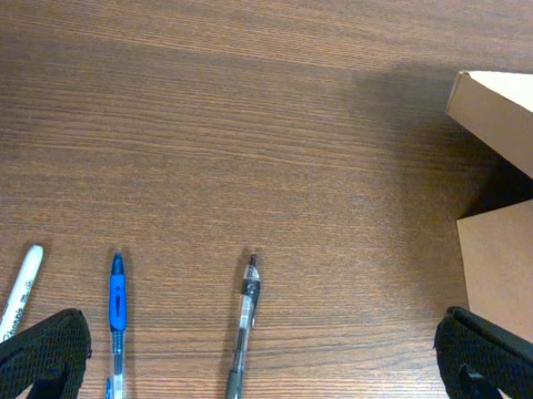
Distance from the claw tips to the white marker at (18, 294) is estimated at 24.2 centimeters.
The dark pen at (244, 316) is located 19.3 centimeters from the end effector's fingertips.
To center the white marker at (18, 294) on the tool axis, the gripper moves 17.9 centimeters left and 10.1 centimeters down.
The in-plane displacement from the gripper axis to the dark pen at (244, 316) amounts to 1.8 centimeters left and 13.1 centimeters down.
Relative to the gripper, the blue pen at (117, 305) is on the left.
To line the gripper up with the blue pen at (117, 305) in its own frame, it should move 11.0 centimeters left and 11.3 centimeters down.
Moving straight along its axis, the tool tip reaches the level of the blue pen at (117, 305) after 13.1 centimeters.
